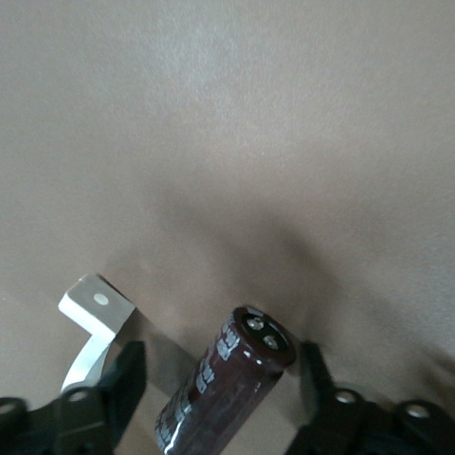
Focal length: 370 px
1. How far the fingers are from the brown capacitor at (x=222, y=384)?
1.3 inches
